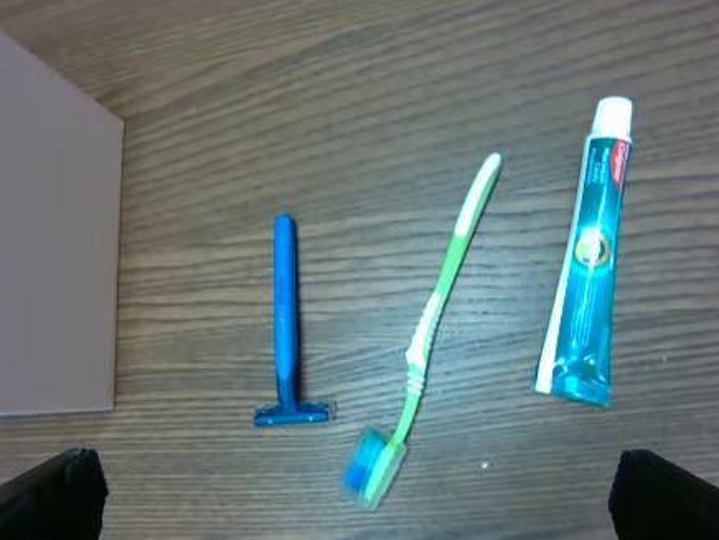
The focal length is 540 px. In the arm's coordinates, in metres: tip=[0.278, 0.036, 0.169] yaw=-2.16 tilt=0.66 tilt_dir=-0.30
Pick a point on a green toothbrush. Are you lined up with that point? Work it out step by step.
Green toothbrush: pixel (378, 454)
Where the gripper would land if it went straight down: (428, 426)
Error right in the image: about -0.024 m
Error up in the image: about -0.013 m
Image right, in the arm's axes = (cos(yaw), sin(yaw)) = (cos(-2.16), sin(-2.16)) = (-0.556, -0.831)
Image up, in the arm's axes = (-sin(yaw), cos(yaw)) = (0.831, -0.556)
Move = error right * image right + error up * image up = -0.024 * (-0.556, -0.831) + (-0.013) * (0.831, -0.556) = (0.003, 0.027) m
Goal = tip + move = (0.278, 0.036) + (0.003, 0.027) = (0.281, 0.063) m
Distance to move = sqrt(0.003^2 + 0.027^2) = 0.027 m
Lined up (within 0.02 m)? 0.027 >= 0.02, so no
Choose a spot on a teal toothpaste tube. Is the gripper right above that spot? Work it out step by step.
Teal toothpaste tube: pixel (573, 377)
Where the gripper would land if it went straight down: (428, 426)
Error right in the image: about 0.068 m
Error up in the image: about 0.023 m
Image right, in the arm's axes = (cos(yaw), sin(yaw)) = (cos(-2.16), sin(-2.16)) = (-0.556, -0.831)
Image up, in the arm's axes = (-sin(yaw), cos(yaw)) = (0.831, -0.556)
Move = error right * image right + error up * image up = 0.068 * (-0.556, -0.831) + 0.023 * (0.831, -0.556) = (-0.019, -0.069) m
Goal = tip + move = (0.278, 0.036) + (-0.019, -0.069) = (0.259, -0.033) m
Distance to move = sqrt((-0.019)^2 + (-0.069)^2) = 0.072 m
Lined up (within 0.02 m)? 0.072 >= 0.02, so no
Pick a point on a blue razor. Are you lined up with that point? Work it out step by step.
Blue razor: pixel (294, 412)
Where the gripper would land if it went straight down: (428, 426)
Error right in the image: about -0.067 m
Error up in the image: about 0.006 m
Image right, in the arm's axes = (cos(yaw), sin(yaw)) = (cos(-2.16), sin(-2.16)) = (-0.556, -0.831)
Image up, in the arm's axes = (-sin(yaw), cos(yaw)) = (0.831, -0.556)
Move = error right * image right + error up * image up = -0.067 * (-0.556, -0.831) + 0.006 * (0.831, -0.556) = (0.042, 0.052) m
Goal = tip + move = (0.278, 0.036) + (0.042, 0.052) = (0.320, 0.088) m
Distance to move = sqrt(0.042^2 + 0.052^2) = 0.067 m
Lined up (within 0.02 m)? 0.067 >= 0.02, so no
